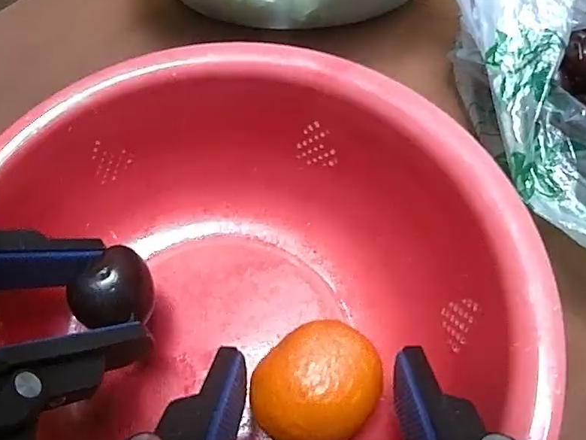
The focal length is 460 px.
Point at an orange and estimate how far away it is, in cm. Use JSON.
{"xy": [318, 384], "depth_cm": 11.6}
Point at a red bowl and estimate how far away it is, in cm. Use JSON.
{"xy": [285, 187], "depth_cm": 17.2}
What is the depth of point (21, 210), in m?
0.14
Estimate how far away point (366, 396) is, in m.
0.12
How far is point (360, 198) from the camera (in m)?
0.16
